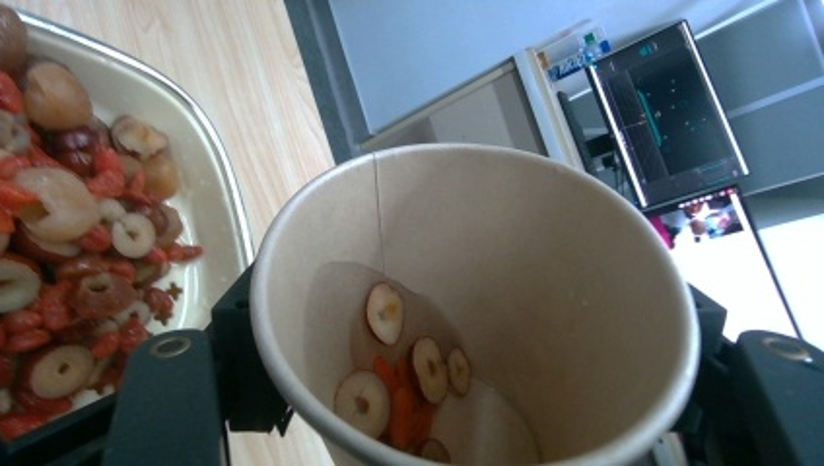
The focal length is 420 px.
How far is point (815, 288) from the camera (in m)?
1.571
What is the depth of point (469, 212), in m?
0.112
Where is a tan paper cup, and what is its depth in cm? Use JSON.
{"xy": [521, 257], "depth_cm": 11.1}
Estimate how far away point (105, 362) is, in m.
0.134
